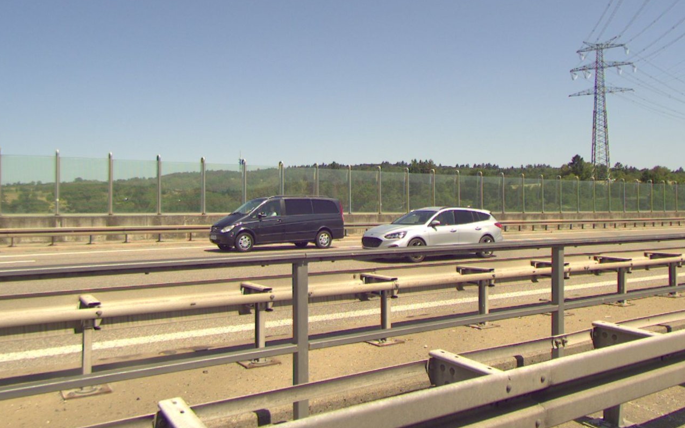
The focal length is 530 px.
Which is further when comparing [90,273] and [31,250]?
[31,250]

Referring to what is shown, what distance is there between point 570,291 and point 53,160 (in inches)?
762

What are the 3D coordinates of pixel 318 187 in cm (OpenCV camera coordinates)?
(-126, -128, 2710)

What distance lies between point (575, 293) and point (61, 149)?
1963 cm

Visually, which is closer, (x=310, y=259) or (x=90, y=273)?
(x=90, y=273)

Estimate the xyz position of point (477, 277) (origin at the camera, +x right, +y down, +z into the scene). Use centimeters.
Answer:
(150, 67, 605)

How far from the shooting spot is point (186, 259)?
13.4m

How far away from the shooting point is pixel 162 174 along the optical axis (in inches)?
895

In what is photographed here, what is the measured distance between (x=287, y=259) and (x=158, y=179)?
11408 millimetres

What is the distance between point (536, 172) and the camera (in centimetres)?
3729

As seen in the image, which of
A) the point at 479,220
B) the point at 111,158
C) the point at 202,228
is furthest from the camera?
the point at 202,228

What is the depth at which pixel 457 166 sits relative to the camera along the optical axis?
32.6m

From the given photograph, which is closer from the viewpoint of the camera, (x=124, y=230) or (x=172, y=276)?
(x=172, y=276)

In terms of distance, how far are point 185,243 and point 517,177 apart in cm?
2432

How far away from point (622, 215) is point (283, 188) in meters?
28.0

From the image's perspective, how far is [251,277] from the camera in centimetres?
1019

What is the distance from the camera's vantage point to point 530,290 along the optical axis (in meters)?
8.74

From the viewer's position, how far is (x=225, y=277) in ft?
33.7

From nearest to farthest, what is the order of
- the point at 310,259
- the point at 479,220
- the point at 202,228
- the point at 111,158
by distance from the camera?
the point at 310,259
the point at 479,220
the point at 111,158
the point at 202,228

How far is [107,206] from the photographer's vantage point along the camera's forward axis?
21.4m

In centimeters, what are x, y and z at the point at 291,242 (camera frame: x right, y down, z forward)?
(-186, 96, 1886)

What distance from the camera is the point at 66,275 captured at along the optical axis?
1041 cm

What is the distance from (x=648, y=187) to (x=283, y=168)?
33.9 metres
